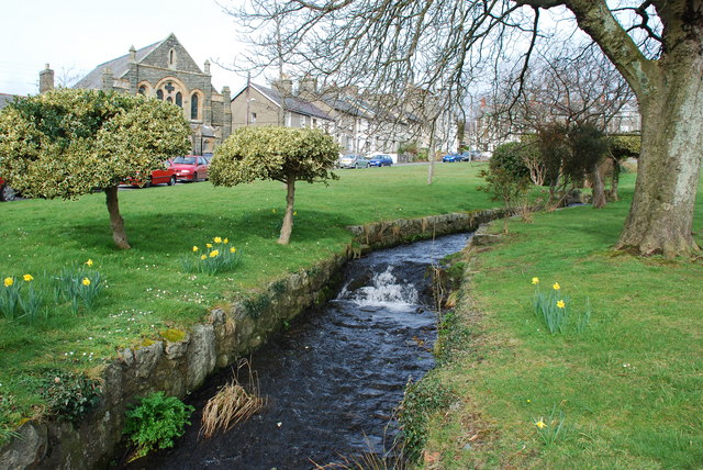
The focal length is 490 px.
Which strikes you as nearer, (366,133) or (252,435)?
(252,435)

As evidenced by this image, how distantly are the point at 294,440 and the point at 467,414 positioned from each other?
6.46 ft

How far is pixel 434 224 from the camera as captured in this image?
16812 millimetres

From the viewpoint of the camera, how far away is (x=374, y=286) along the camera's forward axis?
11.1 meters

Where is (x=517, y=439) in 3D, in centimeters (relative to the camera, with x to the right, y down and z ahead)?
(126, 155, 370)

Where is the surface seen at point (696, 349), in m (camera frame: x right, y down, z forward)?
(3.50, 1.16, 4.95)

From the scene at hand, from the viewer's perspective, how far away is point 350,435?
5230 millimetres

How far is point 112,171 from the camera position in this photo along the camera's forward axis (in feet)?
24.6

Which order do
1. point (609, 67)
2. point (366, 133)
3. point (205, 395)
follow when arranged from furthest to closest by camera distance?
1. point (609, 67)
2. point (366, 133)
3. point (205, 395)

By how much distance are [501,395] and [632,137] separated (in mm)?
19691

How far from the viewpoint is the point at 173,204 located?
1527 centimetres

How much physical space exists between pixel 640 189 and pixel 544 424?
6778 millimetres

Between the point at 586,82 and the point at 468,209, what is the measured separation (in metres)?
7.69

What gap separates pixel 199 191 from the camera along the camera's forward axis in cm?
2034

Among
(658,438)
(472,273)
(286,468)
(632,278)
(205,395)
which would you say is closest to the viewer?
(658,438)

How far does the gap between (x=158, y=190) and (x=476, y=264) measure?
52.0 feet

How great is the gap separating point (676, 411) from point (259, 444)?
3.82 metres

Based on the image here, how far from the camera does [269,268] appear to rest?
8.88m

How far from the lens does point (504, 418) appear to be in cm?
400

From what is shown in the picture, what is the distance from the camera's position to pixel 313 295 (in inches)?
388

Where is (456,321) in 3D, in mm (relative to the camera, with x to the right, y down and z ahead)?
(1450, 1192, 6750)

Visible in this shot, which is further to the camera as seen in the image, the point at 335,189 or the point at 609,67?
the point at 335,189

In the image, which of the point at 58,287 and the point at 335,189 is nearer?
the point at 58,287
